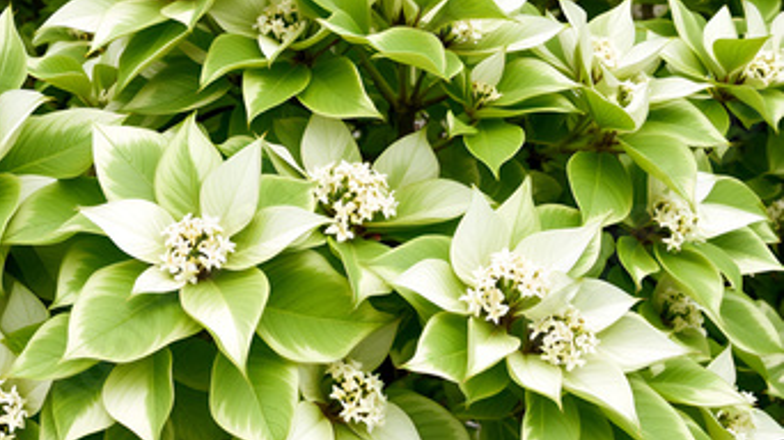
distance camera the star-shaped leaf rosette seen at x=537, y=326
[cm] Roughly is fine.
=> 84 cm
The spot at pixel x=333, y=19 is how far from the camera? [cm] Roughly is fine.
=> 89 cm
From this vantage point, how far off is the green leaf seen at x=124, y=317? [cm] Roughly is fine.
=> 82 cm
